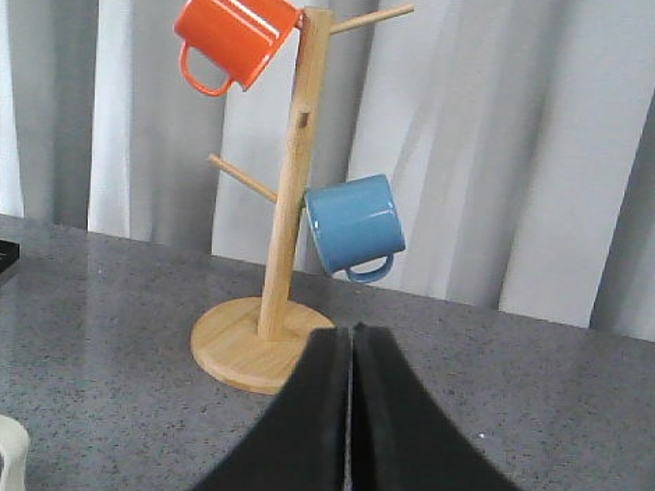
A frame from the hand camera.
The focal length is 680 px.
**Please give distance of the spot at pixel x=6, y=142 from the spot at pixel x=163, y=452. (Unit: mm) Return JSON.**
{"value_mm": 415}

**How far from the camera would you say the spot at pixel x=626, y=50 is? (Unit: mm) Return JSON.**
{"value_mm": 599}

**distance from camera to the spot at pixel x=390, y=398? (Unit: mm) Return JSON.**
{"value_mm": 87}

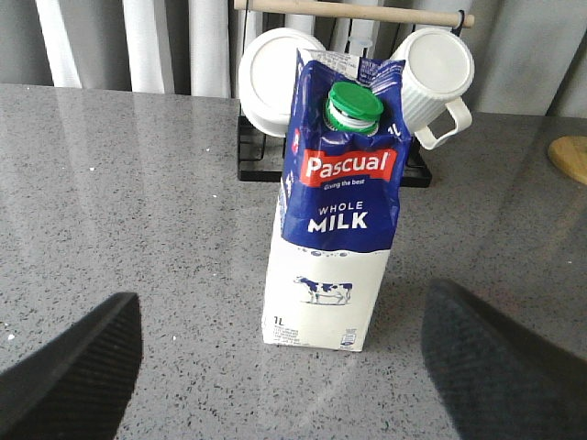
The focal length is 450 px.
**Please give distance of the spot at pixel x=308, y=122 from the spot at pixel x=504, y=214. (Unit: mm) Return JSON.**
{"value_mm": 356}

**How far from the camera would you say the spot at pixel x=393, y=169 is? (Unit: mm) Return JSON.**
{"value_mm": 243}

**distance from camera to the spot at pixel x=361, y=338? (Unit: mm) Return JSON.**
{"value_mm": 325}

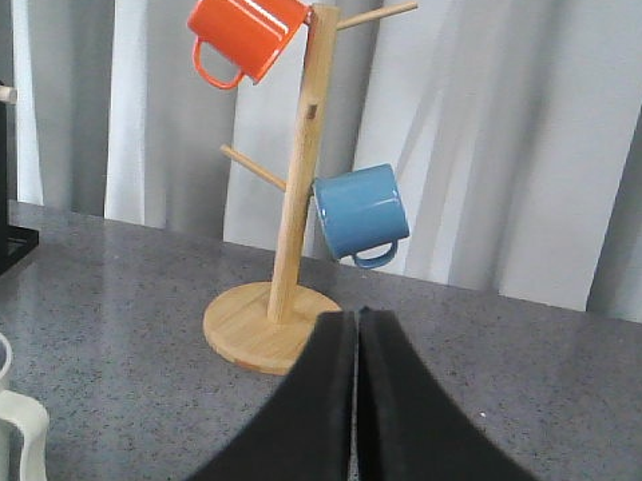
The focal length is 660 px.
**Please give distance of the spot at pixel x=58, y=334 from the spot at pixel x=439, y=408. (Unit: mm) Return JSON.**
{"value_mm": 534}

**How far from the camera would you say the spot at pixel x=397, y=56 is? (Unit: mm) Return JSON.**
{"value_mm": 632}

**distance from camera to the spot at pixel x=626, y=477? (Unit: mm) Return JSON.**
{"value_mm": 501}

